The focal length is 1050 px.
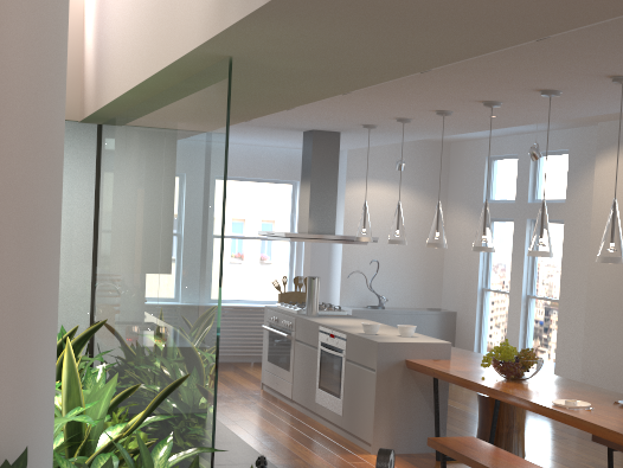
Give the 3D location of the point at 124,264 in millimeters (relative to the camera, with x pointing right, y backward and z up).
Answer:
(-1075, -6102, -180)

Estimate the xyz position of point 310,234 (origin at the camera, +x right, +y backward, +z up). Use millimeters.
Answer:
(-3, -9578, -3)

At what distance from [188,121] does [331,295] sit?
7.92 m

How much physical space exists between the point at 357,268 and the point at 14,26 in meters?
9.35

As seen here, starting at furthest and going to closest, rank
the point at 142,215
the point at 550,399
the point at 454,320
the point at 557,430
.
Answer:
the point at 454,320
the point at 557,430
the point at 550,399
the point at 142,215

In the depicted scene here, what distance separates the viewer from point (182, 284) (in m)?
4.58

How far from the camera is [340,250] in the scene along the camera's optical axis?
39.9 ft

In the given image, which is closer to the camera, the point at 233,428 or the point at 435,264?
the point at 233,428

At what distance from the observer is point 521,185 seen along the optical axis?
1090 centimetres

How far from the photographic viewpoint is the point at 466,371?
23.5 ft

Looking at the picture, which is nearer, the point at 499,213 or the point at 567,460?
the point at 567,460

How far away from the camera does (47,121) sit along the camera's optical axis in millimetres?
3041

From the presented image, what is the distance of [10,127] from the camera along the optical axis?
117 inches

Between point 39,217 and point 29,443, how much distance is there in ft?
2.14

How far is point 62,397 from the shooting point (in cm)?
410

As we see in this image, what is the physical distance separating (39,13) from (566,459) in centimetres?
592

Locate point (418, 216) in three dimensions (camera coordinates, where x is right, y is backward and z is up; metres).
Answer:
(1.27, -12.41, 0.21)

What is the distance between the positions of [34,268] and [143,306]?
2464 mm

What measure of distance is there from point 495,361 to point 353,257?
5.42 metres

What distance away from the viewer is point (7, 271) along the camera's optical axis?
9.77 ft

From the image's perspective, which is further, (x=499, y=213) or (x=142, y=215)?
(x=499, y=213)

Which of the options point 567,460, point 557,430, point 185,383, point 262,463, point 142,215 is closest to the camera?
point 185,383

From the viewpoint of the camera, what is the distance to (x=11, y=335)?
298 centimetres
